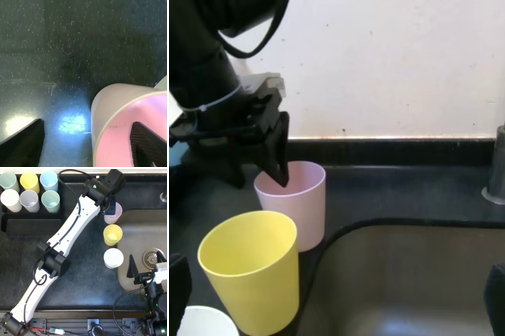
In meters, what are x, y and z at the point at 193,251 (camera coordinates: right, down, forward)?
(-0.166, 0.097, 0.354)

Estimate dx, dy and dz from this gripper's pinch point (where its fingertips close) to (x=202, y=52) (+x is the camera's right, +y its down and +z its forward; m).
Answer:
(-0.102, -0.117, 0.129)

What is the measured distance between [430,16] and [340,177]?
0.253m

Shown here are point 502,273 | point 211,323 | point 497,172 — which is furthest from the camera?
point 497,172

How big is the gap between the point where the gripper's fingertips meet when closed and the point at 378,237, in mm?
257

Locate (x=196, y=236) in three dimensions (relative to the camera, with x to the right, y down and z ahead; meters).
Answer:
(-0.174, 0.085, 0.378)

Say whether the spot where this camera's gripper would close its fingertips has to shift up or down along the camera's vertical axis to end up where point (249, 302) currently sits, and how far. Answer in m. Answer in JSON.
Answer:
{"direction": "down", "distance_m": 0.065}

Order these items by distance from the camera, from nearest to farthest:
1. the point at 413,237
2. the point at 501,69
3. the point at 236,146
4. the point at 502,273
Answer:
the point at 502,273 < the point at 236,146 < the point at 413,237 < the point at 501,69

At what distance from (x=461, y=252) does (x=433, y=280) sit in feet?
0.158

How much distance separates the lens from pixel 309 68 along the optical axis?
17.80 inches

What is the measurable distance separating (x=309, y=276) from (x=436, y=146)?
27.1 centimetres

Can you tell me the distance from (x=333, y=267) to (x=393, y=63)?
285mm

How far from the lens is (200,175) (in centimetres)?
51.3

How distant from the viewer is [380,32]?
1.353ft

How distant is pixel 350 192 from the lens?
0.431 metres

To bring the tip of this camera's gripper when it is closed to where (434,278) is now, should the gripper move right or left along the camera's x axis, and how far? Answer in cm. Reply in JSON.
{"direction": "right", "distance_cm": 10.3}

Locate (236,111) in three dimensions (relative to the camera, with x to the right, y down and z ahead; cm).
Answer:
(-8.6, -4.8, 26.3)

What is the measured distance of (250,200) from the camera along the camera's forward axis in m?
0.440

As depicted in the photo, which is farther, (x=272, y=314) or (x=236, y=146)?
(x=236, y=146)

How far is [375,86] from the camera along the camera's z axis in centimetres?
44.6

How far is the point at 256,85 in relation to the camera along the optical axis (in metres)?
0.302

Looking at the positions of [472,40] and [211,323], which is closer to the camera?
[211,323]

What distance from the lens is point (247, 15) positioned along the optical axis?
25.0cm

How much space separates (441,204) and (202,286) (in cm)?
29.2

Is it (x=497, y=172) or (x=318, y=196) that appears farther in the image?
(x=497, y=172)

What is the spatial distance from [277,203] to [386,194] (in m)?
0.175

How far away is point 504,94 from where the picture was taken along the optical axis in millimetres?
420
